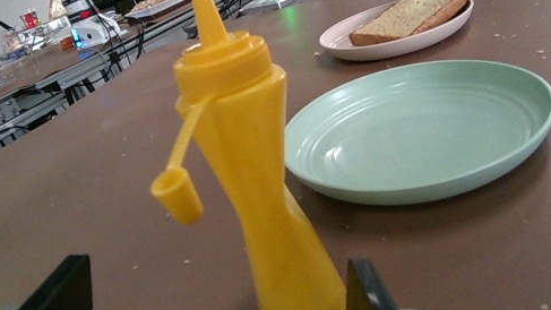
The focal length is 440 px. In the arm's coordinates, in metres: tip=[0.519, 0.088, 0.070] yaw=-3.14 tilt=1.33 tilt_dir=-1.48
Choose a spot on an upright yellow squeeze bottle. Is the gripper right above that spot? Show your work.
Upright yellow squeeze bottle: pixel (249, 208)
Spot straight below the gripper: below the image
Gap right in the image ≈ 0.015 m
Gap up in the image ≈ 0.016 m
Image right, in the arm's axes = (cos(yaw), sin(yaw)) = (cos(-3.14), sin(-3.14)) = (-1.000, -0.002)
Image up, in the arm's axes = (-sin(yaw), cos(yaw)) = (0.002, -1.000)
Move = gap right × image right + gap up × image up = 0.015 × (-1.000, -0.002) + 0.016 × (0.002, -1.000) = (-0.015, -0.016) m
Goal = tip + move = (0.519, 0.088) + (-0.015, -0.016) = (0.504, 0.072) m
Distance to move = √((-0.015)² + (-0.016)²) = 0.022 m
Lined up (within 0.02 m)? 0.022 ≥ 0.02, so no
